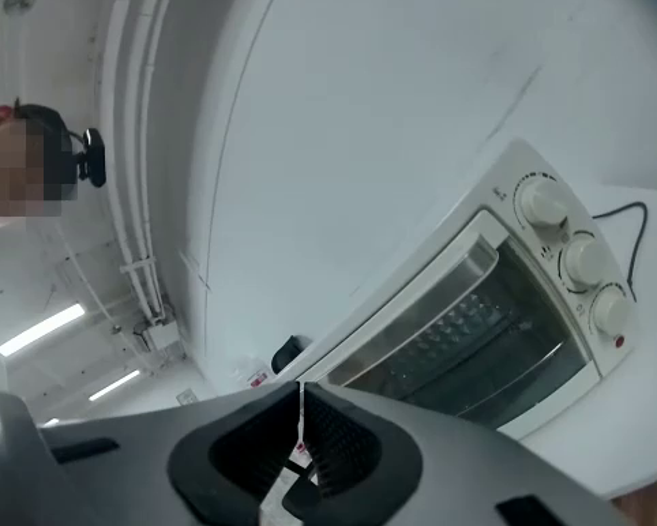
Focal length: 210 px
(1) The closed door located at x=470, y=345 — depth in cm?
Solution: 35.4 centimeters
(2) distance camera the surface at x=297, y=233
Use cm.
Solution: 94.6 centimeters
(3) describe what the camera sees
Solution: A tilted view past black gripper jaws of a toaster oven on a white surface, with a person partly in view at the left and ceiling lights and pipes behind.
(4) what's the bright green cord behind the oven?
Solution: The cord there is black, not green.
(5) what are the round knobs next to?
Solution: the oven's glass door
